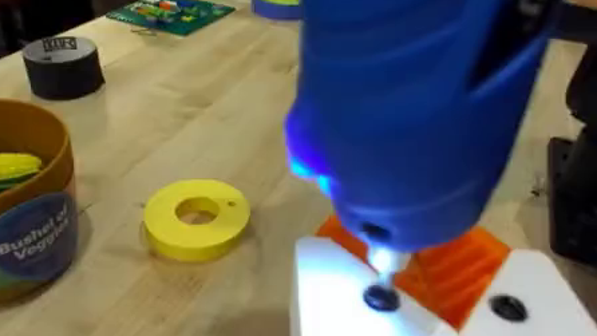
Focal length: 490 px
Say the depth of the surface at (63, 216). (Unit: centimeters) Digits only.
33.0
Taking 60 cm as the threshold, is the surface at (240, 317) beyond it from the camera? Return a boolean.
false
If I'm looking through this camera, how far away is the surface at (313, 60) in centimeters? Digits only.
8.7
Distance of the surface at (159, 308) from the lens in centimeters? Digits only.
34.2
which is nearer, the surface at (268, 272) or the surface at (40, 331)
surface at (40, 331)
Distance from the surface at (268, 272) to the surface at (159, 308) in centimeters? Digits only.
8.6
